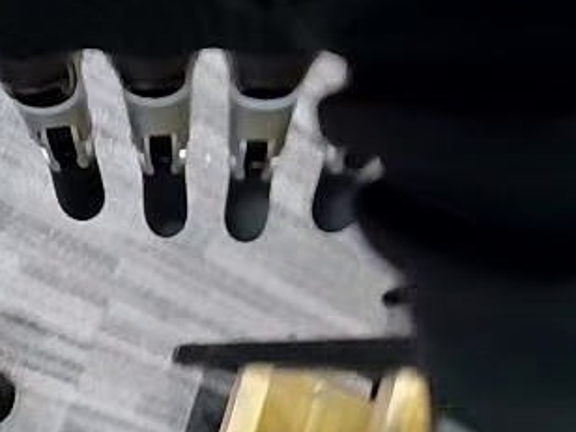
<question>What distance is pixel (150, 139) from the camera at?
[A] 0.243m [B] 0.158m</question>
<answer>B</answer>
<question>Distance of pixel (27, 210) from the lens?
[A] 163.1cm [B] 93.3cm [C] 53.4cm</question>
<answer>C</answer>
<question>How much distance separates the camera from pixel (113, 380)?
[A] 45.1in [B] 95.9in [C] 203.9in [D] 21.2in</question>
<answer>D</answer>
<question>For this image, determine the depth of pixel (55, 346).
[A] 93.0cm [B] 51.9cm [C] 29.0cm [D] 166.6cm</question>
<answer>B</answer>
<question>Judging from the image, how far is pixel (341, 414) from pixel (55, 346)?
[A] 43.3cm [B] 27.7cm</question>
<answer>B</answer>
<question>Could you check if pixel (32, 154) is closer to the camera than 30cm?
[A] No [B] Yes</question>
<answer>A</answer>
